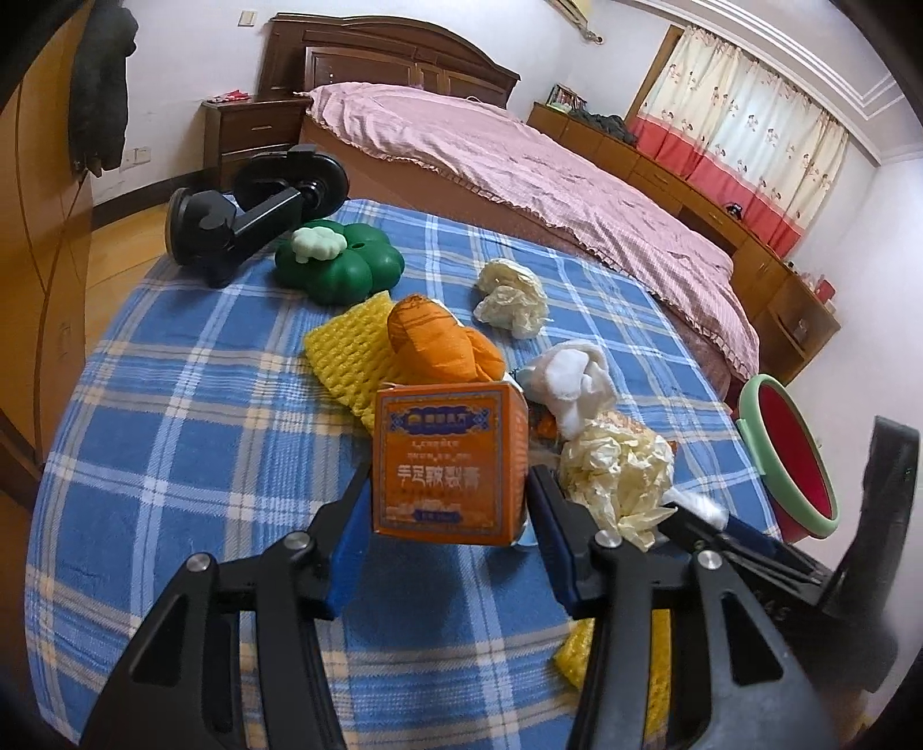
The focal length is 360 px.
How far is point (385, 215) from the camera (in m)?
0.336
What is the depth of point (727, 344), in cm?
66.3
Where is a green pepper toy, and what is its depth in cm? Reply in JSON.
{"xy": [341, 264], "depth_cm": 21.6}
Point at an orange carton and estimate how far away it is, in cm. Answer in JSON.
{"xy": [450, 464], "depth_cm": 9.9}
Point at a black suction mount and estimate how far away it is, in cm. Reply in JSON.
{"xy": [296, 186], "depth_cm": 24.0}
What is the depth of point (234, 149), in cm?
104.5
